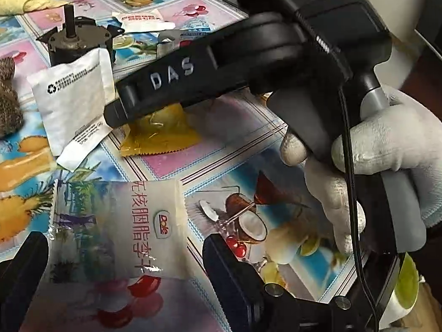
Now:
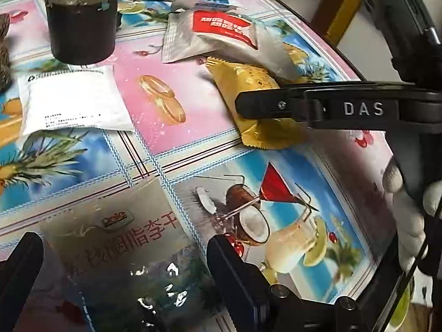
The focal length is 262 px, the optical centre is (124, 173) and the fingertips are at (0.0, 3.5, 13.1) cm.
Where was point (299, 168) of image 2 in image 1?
[286, 174]
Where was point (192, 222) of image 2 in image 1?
[199, 230]
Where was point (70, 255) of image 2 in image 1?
[98, 268]
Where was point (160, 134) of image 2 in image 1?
[163, 159]
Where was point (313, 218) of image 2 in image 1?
[304, 215]
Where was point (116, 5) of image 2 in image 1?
[111, 45]
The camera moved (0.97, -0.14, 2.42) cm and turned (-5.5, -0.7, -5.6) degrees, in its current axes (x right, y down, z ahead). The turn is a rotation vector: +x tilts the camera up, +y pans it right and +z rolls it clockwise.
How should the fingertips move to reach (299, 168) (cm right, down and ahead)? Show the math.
Match in image 1: (286, 174)
Lens distortion: too large to triangulate
Depth ~ 16.6 cm
Right of the camera ~ 13.2 cm
Down from the camera ~ -0.4 cm
Offset = (right, down, depth) - fingertips = (13.2, -0.4, 16.6) - (0.0, 3.5, 13.1) = (13.2, -3.9, 3.5) cm
Would the fingertips close on that exact spot? no
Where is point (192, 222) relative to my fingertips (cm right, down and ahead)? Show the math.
Match in image 1: (199, 230)
Lens distortion: too large to triangulate
Depth ~ 14.3 cm
Right of the camera = (x - centre x) * depth / focal length = (192 - 124) * 14.3 / 262 = 3.7 cm
Down from the camera = (y - centre y) * depth / focal length = (222 - 173) * 14.3 / 262 = 2.7 cm
Offset = (right, down, depth) - fingertips = (3.7, 2.7, 14.3) - (0.0, 3.5, 13.1) = (3.7, -0.8, 1.2) cm
Would the fingertips close on that exact spot? maybe
